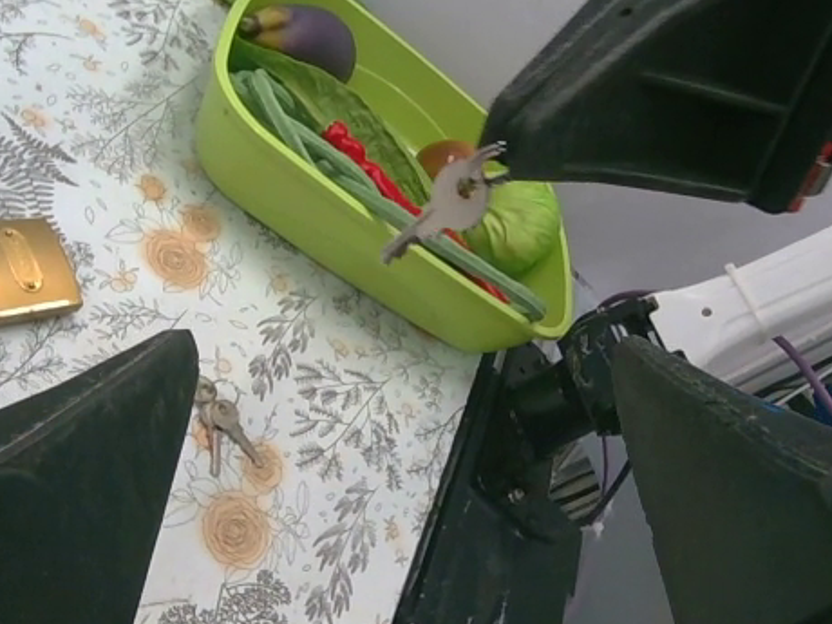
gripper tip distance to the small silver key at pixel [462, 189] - 4 centimetres
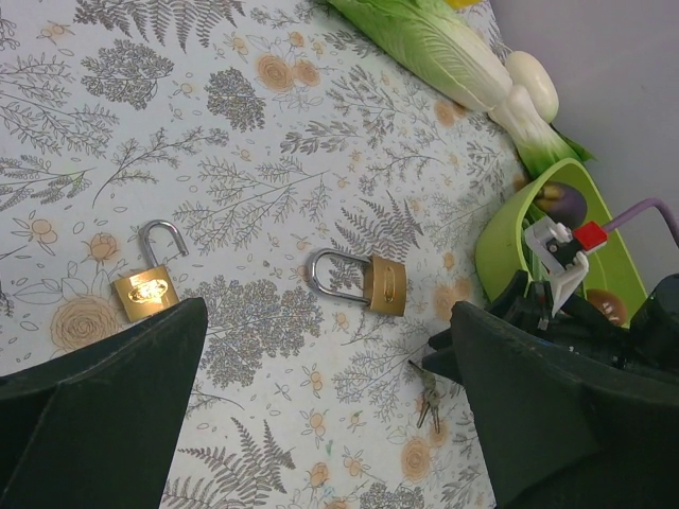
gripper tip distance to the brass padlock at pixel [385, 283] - 28 centimetres
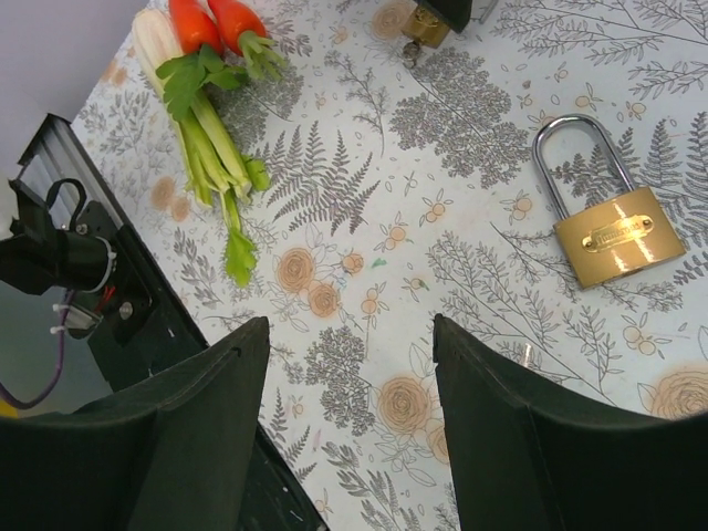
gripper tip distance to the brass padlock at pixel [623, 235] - 19 centimetres
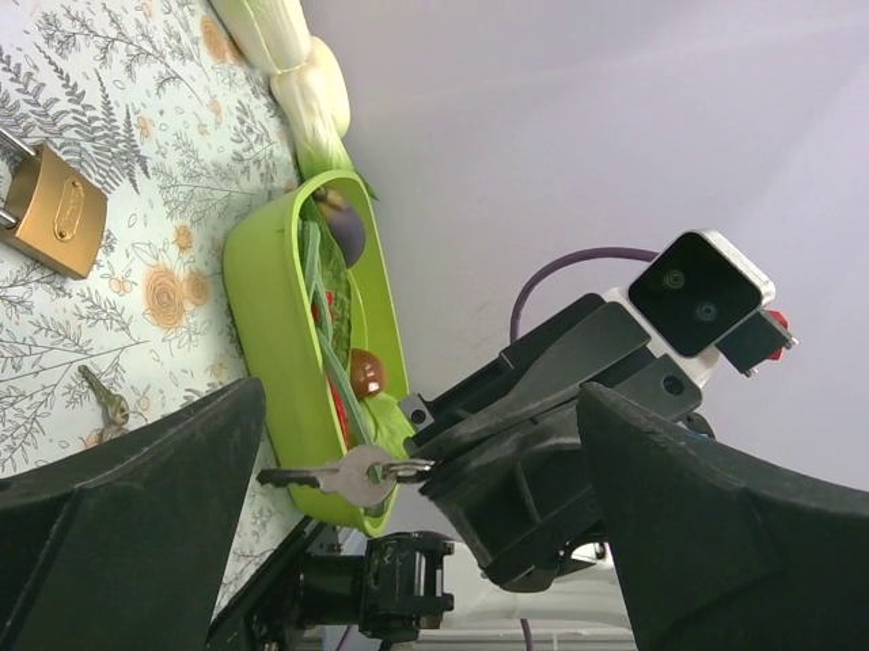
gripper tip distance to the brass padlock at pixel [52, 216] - 24 centimetres
